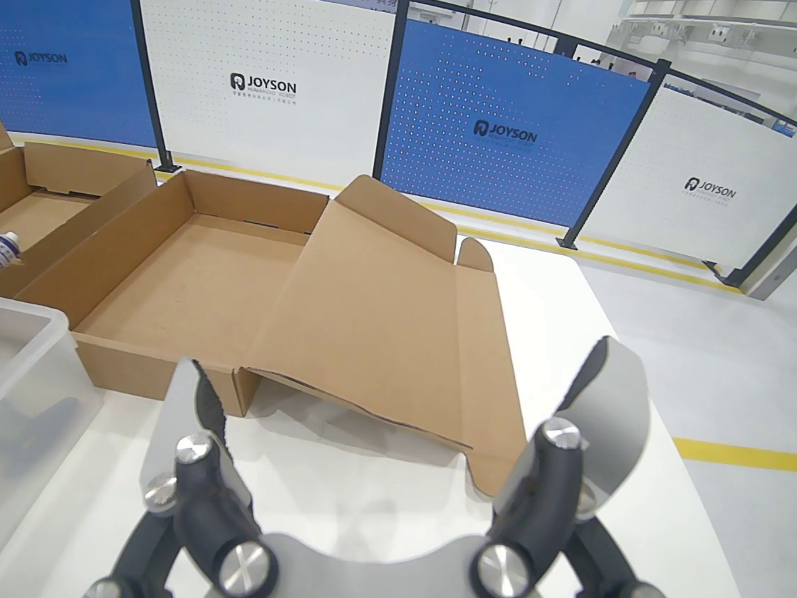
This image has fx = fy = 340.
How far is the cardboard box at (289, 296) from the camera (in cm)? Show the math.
Real size ≈ 48.3 cm
Endpoints: (85, 240), (510, 358)
Size in the image = √((510 − 85)² + (358 − 240)²) = 441 px
Depth = focal length × real size ÷ size in the image = 340 × 48.3 ÷ 441 = 37.2 cm
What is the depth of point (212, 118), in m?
2.18
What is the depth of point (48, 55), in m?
1.93
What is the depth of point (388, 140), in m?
2.20
